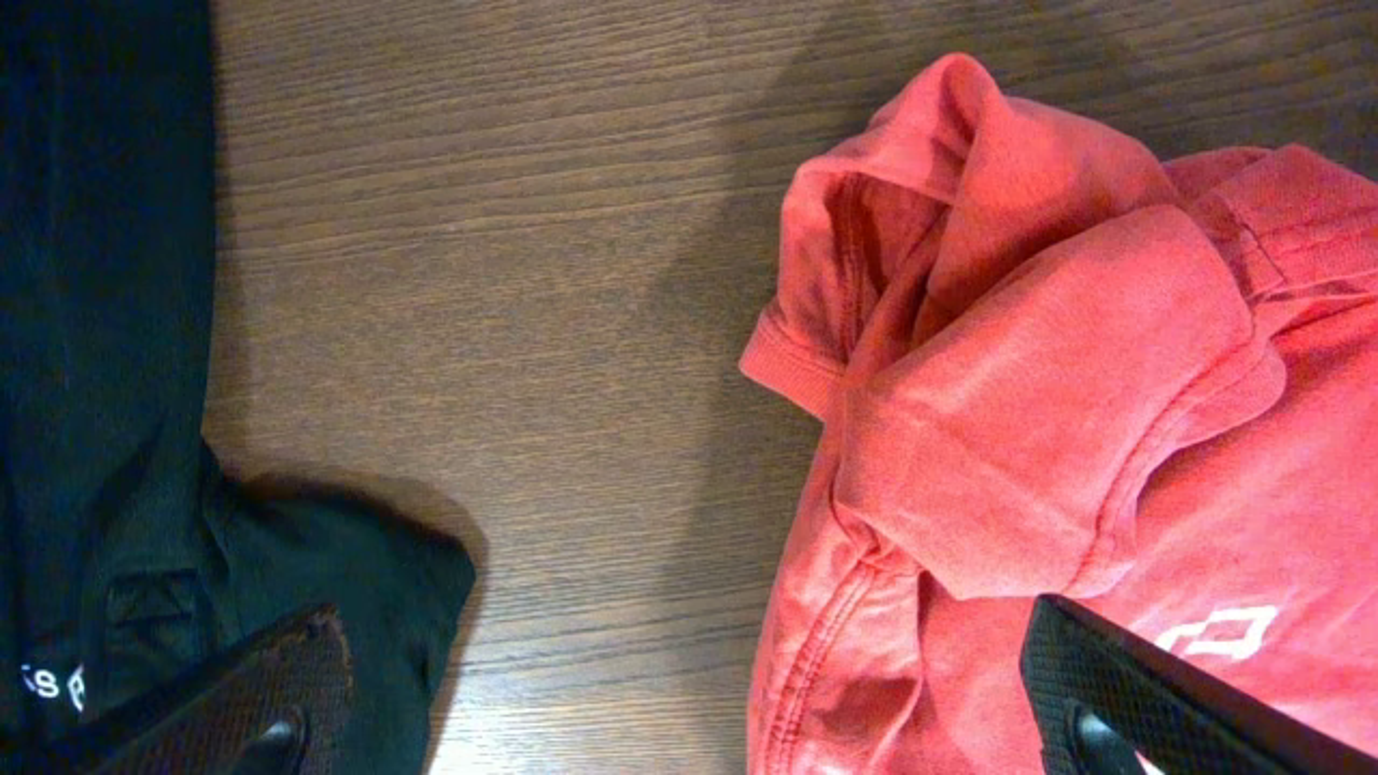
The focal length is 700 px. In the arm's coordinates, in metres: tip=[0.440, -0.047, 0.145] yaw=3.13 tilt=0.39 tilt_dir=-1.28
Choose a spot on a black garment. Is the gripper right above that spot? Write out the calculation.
Black garment: at (156, 567)
Where the gripper would land: (741, 447)
Offset right in the image ≈ -0.211 m
Offset up in the image ≈ -0.047 m
Image right, in the arm's axes = (cos(yaw), sin(yaw)) = (cos(3.13), sin(3.13)) = (-1.000, 0.012)
Image up, in the arm's axes = (-sin(yaw), cos(yaw)) = (-0.012, -1.000)
Move = offset right × image right + offset up × image up = -0.211 × (-1.000, 0.012) + (-0.047) × (-0.012, -1.000) = (0.212, 0.044) m
New position = tip + move = (0.440, -0.047) + (0.212, 0.044) = (0.652, -0.003) m
Distance to move = √(0.212² + 0.044²) = 0.217 m
Lined up (within 0.02 m)? 0.217 ≥ 0.02, so no
